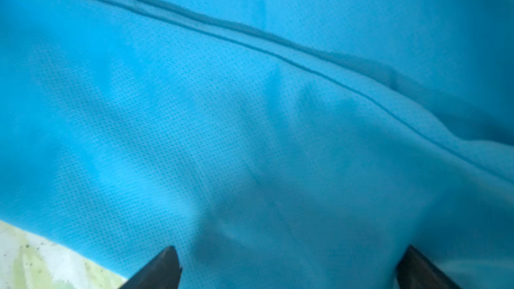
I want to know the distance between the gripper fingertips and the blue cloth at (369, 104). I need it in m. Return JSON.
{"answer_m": 0.068}
